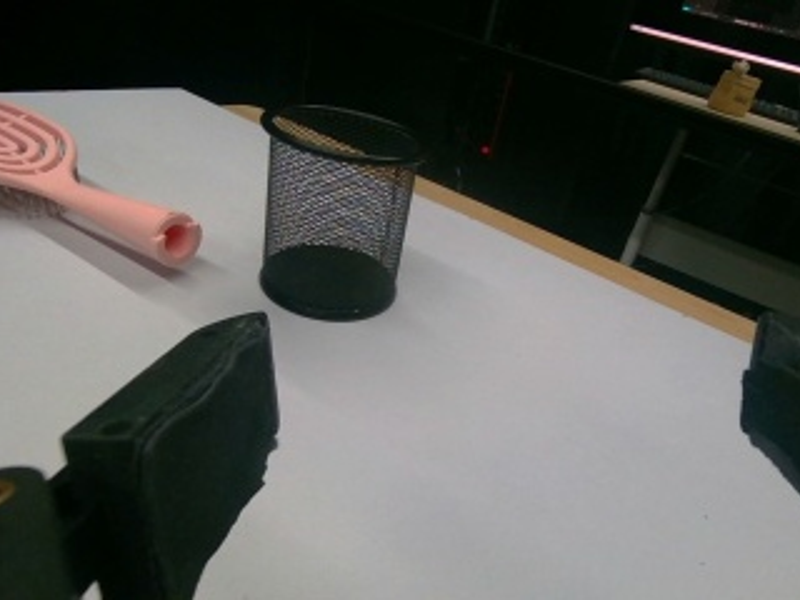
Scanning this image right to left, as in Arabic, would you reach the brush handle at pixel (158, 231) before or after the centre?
after
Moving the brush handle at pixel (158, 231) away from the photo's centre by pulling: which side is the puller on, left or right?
left
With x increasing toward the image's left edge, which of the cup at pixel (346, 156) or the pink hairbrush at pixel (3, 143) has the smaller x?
the cup
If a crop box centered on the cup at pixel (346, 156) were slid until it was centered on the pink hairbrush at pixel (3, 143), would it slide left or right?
left
